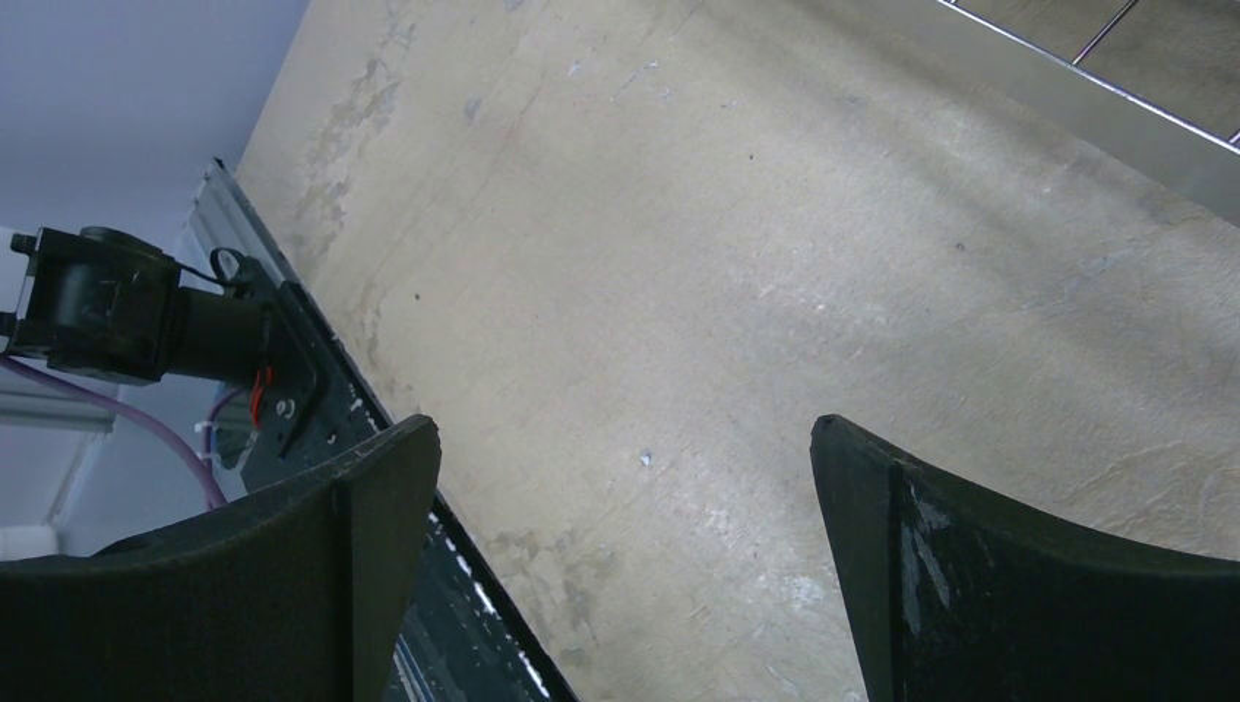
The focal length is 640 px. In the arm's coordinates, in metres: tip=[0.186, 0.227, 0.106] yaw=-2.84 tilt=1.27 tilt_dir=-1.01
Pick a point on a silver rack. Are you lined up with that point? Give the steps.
Silver rack: pixel (1186, 157)
Where the gripper would land, going straight down: (798, 464)
Gap right in the picture ≈ 0.118 m
Gap up in the picture ≈ 0.074 m
Picture right, in the arm's axes = (cos(yaw), sin(yaw)) = (cos(-2.84), sin(-2.84)) = (-0.955, -0.297)
Picture up, in the arm's axes = (-sin(yaw), cos(yaw)) = (0.297, -0.955)
Move = gap right · picture right + gap up · picture up = 0.118 · (-0.955, -0.297) + 0.074 · (0.297, -0.955) = (-0.091, -0.106) m
Target = tip + move = (0.186, 0.227) + (-0.091, -0.106) = (0.095, 0.121) m
Distance to move = √((-0.091)² + (-0.106)²) = 0.140 m
Lined up (within 0.02 m)? 0.140 ≥ 0.02, so no
